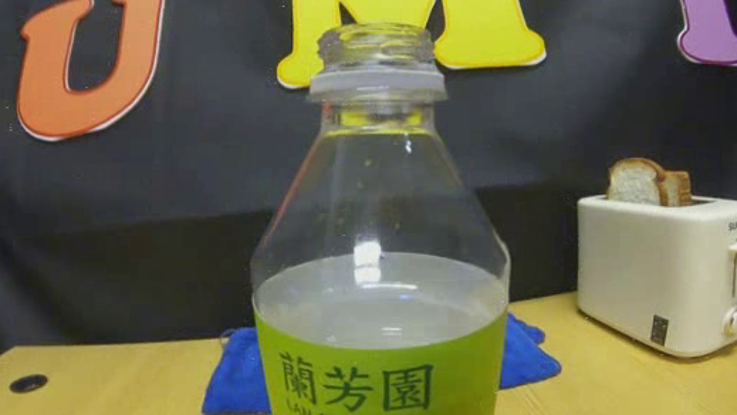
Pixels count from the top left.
By how much does the camera's distance to the spot at (x=538, y=118) exceed its distance to the spot at (x=371, y=313), in centimetres? Return JSON. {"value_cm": 44.5}
The spot at (x=145, y=383) nearer to the lens than the spot at (x=104, y=225)? Return JSON. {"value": true}
distance from the spot at (x=543, y=10) to the spot at (x=538, y=118), in centimetres? Return JSON. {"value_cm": 17.6}
Depth reading at the spot at (x=303, y=34), in centimetres? Return JSON. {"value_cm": 53.9}
